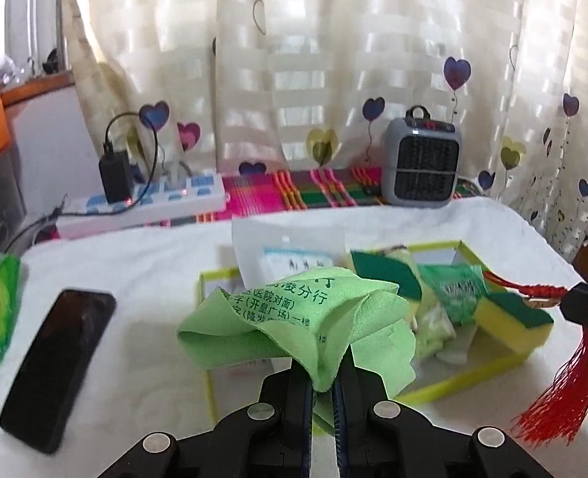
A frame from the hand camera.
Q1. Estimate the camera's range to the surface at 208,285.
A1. ~11.3 inches

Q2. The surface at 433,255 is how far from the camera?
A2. ~13.3 inches

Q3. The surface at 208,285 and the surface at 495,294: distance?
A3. ~9.8 inches

